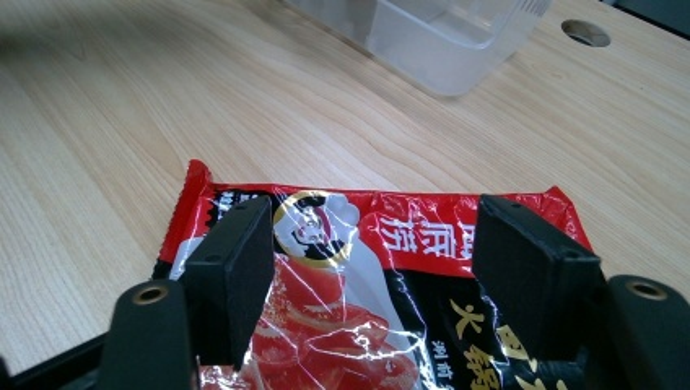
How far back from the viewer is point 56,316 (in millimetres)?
158

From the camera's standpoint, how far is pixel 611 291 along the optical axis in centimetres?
6.3

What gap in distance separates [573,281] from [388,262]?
9.6 cm

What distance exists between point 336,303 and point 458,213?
7.7cm

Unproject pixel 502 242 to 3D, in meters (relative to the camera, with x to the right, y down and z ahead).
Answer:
(0.038, 0.012, 0.085)

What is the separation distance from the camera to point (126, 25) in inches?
11.20

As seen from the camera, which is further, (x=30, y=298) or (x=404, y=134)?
(x=404, y=134)

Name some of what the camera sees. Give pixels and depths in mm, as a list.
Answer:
- red snack packet [407,236]: 169 mm

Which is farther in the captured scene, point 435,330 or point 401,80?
point 401,80

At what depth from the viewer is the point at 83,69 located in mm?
250

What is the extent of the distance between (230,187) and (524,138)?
21.1cm

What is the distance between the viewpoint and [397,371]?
0.436ft

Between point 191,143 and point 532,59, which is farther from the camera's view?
point 532,59

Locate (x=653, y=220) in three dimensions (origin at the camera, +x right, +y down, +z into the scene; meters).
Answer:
(0.201, 0.017, 0.228)

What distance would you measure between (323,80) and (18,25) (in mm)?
235

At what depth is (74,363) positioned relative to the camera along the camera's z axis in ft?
0.484

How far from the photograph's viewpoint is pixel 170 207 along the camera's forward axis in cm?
19.5

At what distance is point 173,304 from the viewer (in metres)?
0.061
